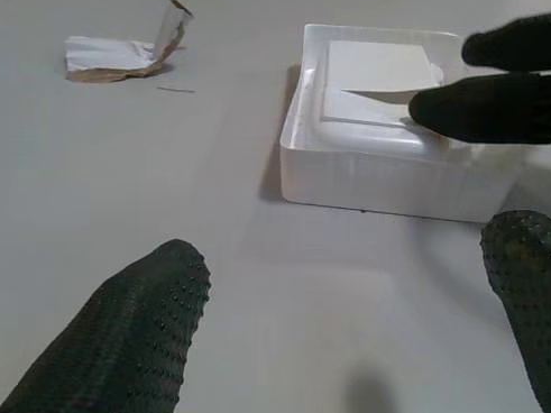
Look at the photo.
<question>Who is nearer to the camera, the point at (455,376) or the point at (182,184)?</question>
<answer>The point at (455,376).</answer>
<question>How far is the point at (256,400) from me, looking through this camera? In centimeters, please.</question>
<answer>~13.5 cm.</answer>
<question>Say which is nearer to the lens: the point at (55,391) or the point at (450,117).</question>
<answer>The point at (55,391).</answer>
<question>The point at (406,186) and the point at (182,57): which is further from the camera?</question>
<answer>The point at (182,57).</answer>
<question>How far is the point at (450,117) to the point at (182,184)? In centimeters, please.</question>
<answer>~11.7 cm.</answer>
